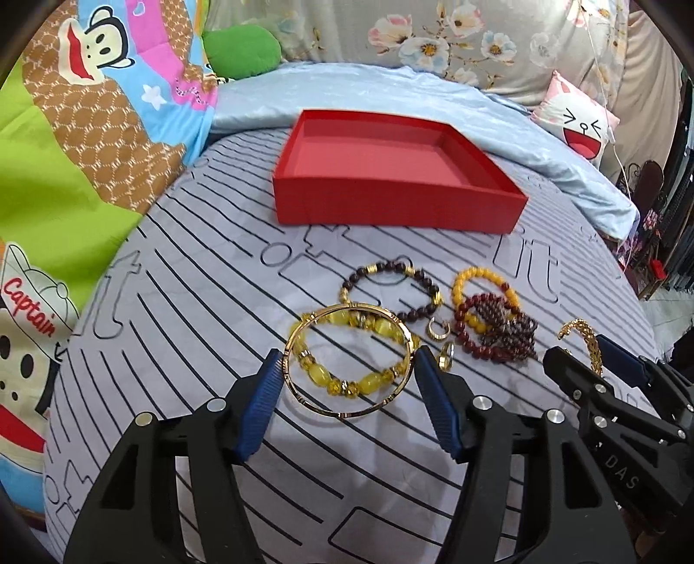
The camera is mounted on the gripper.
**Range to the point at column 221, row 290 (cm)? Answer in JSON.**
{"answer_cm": 18.3}

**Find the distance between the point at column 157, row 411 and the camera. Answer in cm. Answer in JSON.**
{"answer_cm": 12.0}

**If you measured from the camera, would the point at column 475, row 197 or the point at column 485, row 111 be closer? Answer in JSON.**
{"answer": "point at column 475, row 197"}

